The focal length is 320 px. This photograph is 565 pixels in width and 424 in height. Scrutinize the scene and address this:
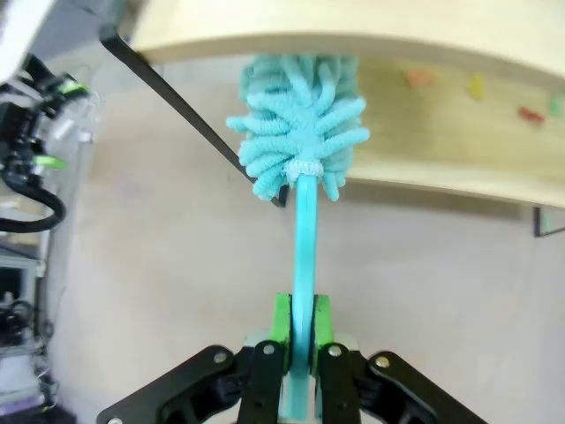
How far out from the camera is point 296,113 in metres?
0.132

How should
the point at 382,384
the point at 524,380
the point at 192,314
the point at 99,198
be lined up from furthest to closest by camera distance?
the point at 99,198 → the point at 192,314 → the point at 524,380 → the point at 382,384

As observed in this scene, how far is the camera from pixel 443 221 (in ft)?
1.233

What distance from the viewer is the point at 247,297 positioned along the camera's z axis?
0.454 meters

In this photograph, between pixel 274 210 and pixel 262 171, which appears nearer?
pixel 262 171

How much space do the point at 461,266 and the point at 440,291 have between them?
4.2 cm

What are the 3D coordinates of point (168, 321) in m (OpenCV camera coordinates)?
(-0.177, 0.169, 0.496)

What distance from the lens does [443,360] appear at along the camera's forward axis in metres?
0.347

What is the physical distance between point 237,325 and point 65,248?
1.516ft

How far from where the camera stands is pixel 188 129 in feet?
1.757

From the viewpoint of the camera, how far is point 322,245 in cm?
42.8

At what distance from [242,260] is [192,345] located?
0.540ft

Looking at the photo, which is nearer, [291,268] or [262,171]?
[262,171]

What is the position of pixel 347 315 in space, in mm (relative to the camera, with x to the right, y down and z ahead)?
(94, 125, 401)

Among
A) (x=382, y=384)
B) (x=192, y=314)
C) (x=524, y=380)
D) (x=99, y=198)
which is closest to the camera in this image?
(x=382, y=384)

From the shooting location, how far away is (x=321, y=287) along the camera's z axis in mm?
419

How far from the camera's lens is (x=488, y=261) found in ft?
1.138

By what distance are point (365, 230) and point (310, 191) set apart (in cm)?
29.7

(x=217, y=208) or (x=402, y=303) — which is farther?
(x=217, y=208)

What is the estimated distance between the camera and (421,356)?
35.9cm

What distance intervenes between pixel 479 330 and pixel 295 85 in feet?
1.251

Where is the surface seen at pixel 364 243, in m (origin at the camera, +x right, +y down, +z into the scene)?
(0.116, 0.031, 0.409)

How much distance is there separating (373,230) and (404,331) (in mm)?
138
